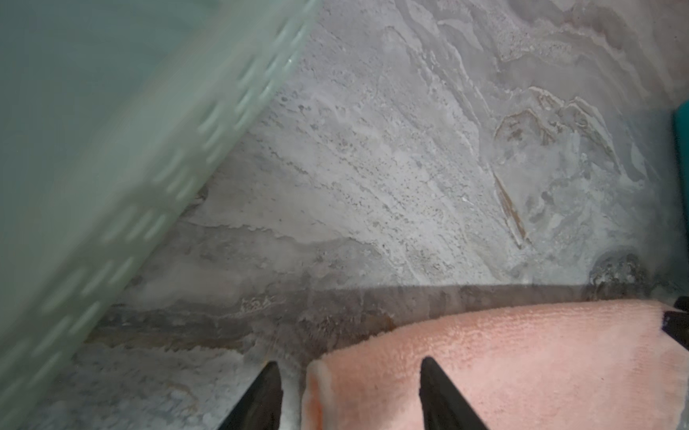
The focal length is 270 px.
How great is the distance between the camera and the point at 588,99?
220 millimetres

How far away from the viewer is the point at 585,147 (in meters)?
0.21

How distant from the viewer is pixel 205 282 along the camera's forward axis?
107 millimetres

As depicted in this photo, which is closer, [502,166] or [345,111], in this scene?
[345,111]

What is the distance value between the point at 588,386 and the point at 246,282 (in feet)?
0.79

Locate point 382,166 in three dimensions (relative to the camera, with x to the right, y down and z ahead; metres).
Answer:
(0.020, -0.024, 0.142)

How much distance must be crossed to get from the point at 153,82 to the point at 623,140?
35.2cm

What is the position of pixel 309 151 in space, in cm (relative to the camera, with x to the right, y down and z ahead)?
(-1.7, -2.8, 12.7)

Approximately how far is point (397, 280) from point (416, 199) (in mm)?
43

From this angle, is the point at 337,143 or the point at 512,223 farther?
the point at 512,223

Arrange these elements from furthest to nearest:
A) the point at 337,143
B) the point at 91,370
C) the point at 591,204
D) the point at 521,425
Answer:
the point at 591,204 > the point at 521,425 > the point at 337,143 > the point at 91,370

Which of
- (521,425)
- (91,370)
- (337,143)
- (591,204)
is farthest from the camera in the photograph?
(591,204)

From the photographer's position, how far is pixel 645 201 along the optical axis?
24.4 centimetres

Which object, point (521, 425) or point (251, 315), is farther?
point (521, 425)

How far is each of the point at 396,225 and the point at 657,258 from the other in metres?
0.29

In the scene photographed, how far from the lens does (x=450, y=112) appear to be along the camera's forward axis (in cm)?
16.3

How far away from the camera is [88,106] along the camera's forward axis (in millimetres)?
98

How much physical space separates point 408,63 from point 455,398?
0.502 ft

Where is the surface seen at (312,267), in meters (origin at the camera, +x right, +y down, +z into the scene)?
(-0.015, 0.023, 0.124)

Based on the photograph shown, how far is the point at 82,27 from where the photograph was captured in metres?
0.10

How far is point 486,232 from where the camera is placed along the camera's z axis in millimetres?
167

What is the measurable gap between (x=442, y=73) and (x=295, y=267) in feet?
0.46

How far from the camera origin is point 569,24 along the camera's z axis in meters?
0.22
